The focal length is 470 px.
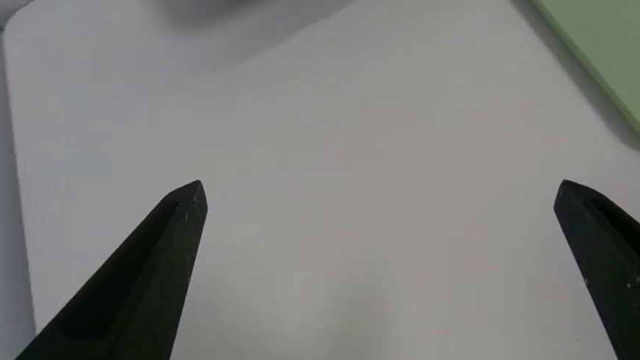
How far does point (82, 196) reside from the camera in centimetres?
38.7

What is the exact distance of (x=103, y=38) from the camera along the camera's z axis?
0.45 metres

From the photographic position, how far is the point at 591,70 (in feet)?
0.92

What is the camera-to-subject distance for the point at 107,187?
0.38m

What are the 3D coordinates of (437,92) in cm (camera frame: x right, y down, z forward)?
(7.9, -5.8, 31.5)

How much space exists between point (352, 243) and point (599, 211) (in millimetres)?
200

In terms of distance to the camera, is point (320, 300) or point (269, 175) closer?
point (320, 300)

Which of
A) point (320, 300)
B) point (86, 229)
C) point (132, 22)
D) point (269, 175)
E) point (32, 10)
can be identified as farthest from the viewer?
point (32, 10)

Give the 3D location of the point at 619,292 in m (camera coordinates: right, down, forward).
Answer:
(0.061, 0.023, 0.091)

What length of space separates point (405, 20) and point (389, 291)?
19.3 centimetres

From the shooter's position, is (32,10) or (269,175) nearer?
(269,175)

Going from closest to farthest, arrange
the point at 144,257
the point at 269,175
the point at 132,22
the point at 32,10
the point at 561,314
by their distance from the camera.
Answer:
the point at 144,257, the point at 561,314, the point at 269,175, the point at 132,22, the point at 32,10

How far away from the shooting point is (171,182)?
362 millimetres

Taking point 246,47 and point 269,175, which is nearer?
point 269,175

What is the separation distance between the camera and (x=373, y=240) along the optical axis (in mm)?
293

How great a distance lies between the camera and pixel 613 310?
9.3 cm

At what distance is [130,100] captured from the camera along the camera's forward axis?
0.41m

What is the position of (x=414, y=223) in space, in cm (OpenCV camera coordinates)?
(5.9, 2.7, 28.8)

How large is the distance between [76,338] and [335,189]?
245mm

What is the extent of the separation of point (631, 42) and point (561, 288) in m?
0.16

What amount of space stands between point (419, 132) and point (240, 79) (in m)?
0.15

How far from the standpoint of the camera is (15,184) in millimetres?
434

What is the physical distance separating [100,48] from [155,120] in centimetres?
10.9
